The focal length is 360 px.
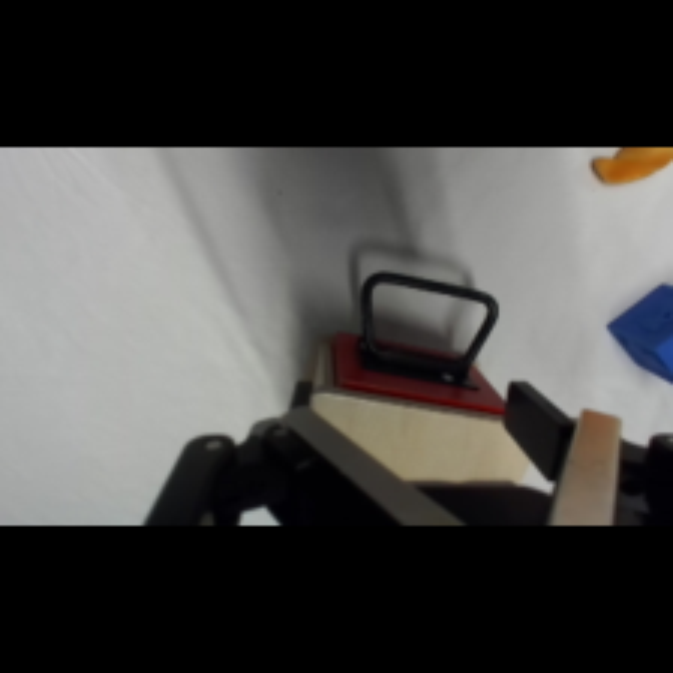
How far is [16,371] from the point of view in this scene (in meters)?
0.328

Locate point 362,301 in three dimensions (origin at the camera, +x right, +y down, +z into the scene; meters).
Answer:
(0.018, -0.029, 0.267)

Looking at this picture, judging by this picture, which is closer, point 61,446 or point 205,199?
point 205,199

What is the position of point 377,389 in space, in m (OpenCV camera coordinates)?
(0.026, 0.031, 0.237)

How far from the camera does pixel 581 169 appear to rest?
0.282 m

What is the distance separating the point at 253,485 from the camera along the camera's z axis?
10.3 cm

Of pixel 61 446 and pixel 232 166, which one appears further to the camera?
pixel 61 446

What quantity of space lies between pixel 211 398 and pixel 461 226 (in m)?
0.268

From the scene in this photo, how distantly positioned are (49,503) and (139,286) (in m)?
0.268

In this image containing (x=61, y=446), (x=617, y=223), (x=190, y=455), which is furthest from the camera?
(x=61, y=446)

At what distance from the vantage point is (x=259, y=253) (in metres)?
0.297

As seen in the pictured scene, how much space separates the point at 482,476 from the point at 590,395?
18.6 cm

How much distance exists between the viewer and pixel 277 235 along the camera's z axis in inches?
11.50

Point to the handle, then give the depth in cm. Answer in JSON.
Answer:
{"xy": [428, 319], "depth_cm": 32.0}

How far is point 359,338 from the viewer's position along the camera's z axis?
1.029 feet

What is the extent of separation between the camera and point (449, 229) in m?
0.295

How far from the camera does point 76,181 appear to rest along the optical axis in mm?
274

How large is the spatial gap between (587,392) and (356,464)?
0.358 m
